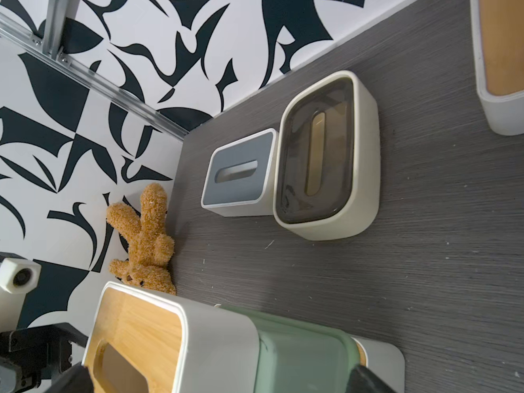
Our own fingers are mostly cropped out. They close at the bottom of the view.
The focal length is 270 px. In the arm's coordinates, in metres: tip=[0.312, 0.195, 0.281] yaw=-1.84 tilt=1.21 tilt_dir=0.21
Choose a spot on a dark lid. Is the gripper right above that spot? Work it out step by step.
Dark lid: at (314, 179)
Where the gripper would land: (451, 387)
Gap right in the picture ≈ -0.050 m
Gap up in the picture ≈ 0.212 m
Picture right, in the arm's axes = (cos(yaw), sin(yaw)) = (cos(-1.84), sin(-1.84)) = (-0.266, -0.964)
Picture up, in the arm's axes = (-sin(yaw), cos(yaw)) = (0.964, -0.266)
Move = gap right × picture right + gap up × picture up = -0.050 × (-0.266, -0.964) + 0.212 × (0.964, -0.266) = (0.218, -0.008) m
Goal = tip + move = (0.312, 0.195) + (0.218, -0.008) = (0.530, 0.187) m
Length of the move = √(0.218² + (-0.008)²) = 0.218 m
Lined up (within 0.02 m)? 0.218 ≥ 0.02, so no
